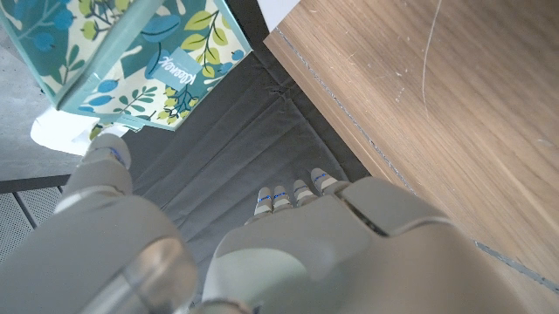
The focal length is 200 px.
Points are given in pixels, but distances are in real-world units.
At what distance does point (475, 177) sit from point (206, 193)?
74.1 cm

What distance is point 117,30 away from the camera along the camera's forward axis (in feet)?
0.387

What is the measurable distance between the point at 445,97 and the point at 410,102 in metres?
0.044

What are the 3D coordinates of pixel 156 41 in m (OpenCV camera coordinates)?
(-0.083, -0.077, 0.137)

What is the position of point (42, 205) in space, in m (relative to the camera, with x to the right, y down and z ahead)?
(-1.455, 0.252, 1.225)

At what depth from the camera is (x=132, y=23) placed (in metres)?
0.117

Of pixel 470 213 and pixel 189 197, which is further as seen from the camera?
pixel 189 197

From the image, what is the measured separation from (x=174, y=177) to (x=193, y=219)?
0.567ft

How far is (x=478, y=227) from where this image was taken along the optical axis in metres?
0.241

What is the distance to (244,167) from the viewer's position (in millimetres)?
727

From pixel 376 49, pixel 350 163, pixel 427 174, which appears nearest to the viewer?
pixel 376 49

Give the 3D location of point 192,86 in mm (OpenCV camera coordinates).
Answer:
(-82, -68, 194)

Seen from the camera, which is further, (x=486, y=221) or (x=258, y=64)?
(x=258, y=64)

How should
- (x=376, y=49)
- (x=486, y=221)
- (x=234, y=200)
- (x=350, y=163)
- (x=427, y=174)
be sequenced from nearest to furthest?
(x=376, y=49)
(x=486, y=221)
(x=427, y=174)
(x=350, y=163)
(x=234, y=200)

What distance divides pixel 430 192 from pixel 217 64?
1.115 ft

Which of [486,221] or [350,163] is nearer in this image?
[486,221]

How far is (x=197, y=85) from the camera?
196mm

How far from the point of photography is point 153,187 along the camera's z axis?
2.644ft

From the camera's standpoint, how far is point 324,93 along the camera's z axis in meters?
0.451

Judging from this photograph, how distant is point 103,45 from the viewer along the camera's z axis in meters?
0.119

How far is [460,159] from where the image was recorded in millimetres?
181

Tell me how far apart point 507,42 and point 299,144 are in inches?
23.40

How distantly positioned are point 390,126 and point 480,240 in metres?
0.182
